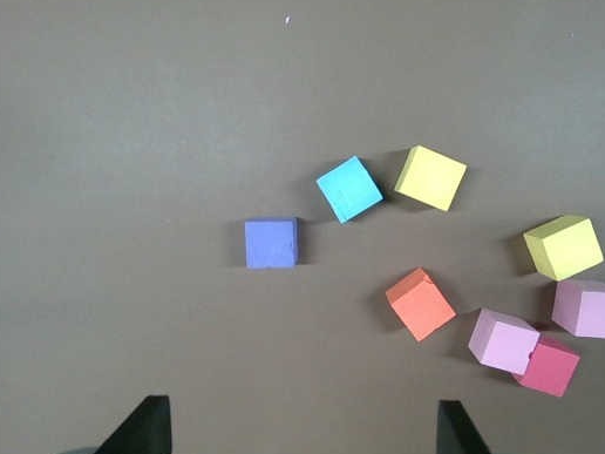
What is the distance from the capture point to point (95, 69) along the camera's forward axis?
0.621 m

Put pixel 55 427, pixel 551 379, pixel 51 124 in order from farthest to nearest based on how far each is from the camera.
pixel 55 427 → pixel 51 124 → pixel 551 379

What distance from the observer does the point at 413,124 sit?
1.953 ft

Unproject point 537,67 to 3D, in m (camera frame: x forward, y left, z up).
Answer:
(0.575, -0.303, 0.206)

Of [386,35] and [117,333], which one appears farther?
[117,333]

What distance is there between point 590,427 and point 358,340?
368 mm

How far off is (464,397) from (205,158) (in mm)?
496

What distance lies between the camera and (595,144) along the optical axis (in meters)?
0.579

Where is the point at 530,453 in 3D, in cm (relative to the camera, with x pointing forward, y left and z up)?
(63.2, -33.8, -33.6)

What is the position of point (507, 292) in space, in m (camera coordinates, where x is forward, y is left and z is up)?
(0.611, -0.285, -0.091)

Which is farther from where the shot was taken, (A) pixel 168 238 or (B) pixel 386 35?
(A) pixel 168 238

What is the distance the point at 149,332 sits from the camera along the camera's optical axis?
0.656 metres

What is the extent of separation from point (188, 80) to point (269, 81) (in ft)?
0.347

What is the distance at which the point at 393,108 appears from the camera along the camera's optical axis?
59.5 cm

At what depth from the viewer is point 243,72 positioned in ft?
1.986

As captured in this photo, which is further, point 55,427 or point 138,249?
point 55,427

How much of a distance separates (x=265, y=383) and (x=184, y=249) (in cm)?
22.3

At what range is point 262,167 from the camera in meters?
0.617

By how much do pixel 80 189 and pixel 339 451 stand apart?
524 mm

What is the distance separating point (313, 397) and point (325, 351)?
7.2 centimetres

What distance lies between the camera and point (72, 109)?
2.066ft

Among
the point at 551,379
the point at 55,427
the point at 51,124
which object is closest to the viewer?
the point at 551,379

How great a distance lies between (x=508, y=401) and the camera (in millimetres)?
627
